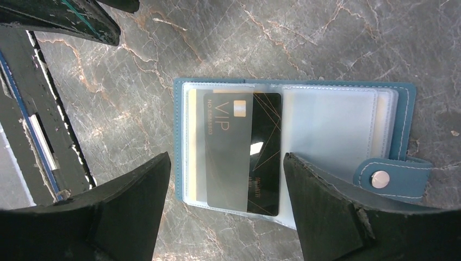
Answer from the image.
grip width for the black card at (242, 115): 5.3 cm.
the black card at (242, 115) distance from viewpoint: 15.8 cm.
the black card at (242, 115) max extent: 8.5 cm.
